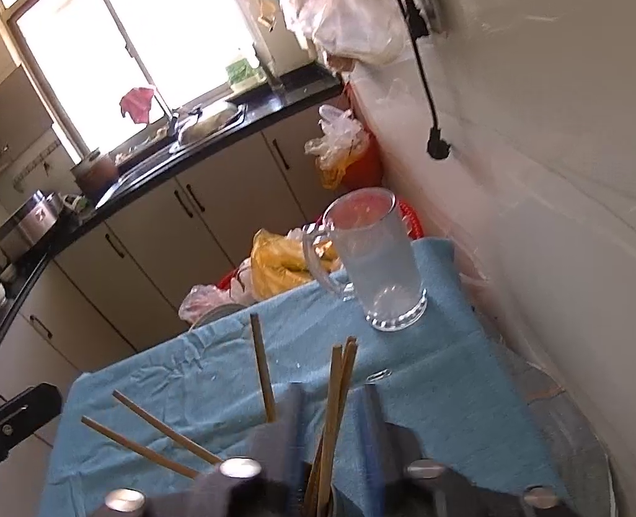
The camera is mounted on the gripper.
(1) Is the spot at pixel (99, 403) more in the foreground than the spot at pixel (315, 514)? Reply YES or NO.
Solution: NO
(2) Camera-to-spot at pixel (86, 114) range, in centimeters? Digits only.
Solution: 166.5
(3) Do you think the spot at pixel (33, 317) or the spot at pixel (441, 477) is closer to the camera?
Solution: spot at pixel (441, 477)
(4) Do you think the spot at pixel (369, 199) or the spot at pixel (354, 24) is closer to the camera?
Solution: spot at pixel (369, 199)
